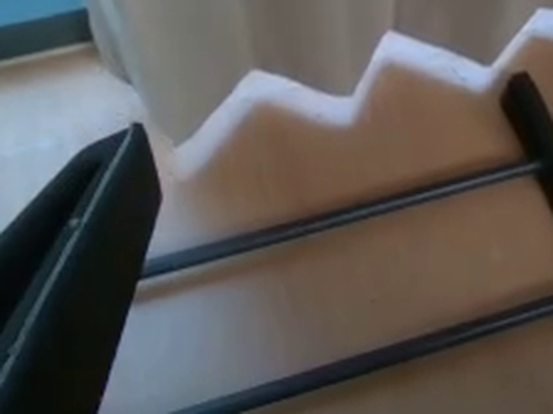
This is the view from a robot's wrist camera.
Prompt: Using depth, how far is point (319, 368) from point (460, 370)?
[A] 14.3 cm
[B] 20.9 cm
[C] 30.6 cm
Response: [A]

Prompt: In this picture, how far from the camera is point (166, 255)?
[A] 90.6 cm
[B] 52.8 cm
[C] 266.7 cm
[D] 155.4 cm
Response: [A]

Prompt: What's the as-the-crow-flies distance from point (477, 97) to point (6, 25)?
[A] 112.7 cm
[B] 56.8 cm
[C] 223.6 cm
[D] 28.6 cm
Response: [B]

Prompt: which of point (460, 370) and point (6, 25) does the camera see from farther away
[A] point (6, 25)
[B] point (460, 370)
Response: [A]

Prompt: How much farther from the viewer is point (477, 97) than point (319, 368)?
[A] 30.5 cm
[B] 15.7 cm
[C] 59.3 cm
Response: [B]

